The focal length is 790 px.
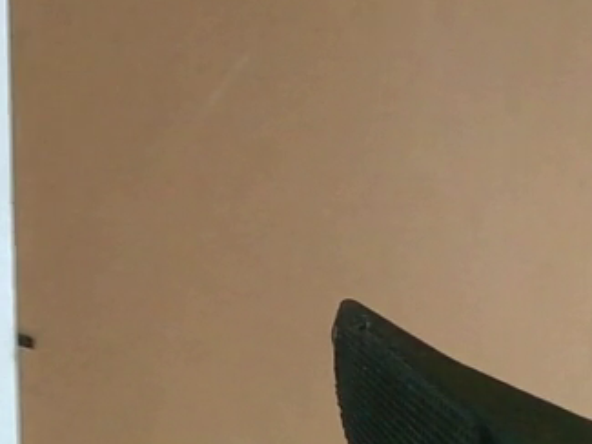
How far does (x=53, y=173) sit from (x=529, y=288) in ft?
0.605

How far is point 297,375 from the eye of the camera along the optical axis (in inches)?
11.80

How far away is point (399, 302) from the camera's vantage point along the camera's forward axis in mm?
301

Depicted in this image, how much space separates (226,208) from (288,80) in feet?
0.155

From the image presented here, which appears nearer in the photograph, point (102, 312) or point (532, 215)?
point (102, 312)

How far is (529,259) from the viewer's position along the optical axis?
0.314 m

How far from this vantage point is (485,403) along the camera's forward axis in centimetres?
9.8

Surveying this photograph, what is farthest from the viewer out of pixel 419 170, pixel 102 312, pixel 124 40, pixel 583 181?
pixel 583 181

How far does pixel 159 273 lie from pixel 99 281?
0.069 ft

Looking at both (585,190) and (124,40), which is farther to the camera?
(585,190)

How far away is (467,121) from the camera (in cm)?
28.8

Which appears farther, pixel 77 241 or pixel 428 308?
pixel 428 308

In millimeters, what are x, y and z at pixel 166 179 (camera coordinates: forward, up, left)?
(257, 14, 43)

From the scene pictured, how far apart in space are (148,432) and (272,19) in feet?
0.503

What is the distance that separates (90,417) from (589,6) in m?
0.226

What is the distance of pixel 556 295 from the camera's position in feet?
1.059

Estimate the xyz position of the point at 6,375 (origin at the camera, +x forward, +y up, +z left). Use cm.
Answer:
(25.1, -5.2, 9.7)

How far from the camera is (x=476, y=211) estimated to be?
30.0cm

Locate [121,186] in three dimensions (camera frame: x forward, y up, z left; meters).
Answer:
(0.251, 0.012, 0.058)

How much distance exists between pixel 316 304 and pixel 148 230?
7.0 cm

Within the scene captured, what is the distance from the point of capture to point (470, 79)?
0.930 feet

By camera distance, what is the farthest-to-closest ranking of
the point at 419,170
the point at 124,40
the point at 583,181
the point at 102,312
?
1. the point at 583,181
2. the point at 419,170
3. the point at 102,312
4. the point at 124,40

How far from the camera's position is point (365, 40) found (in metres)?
0.266
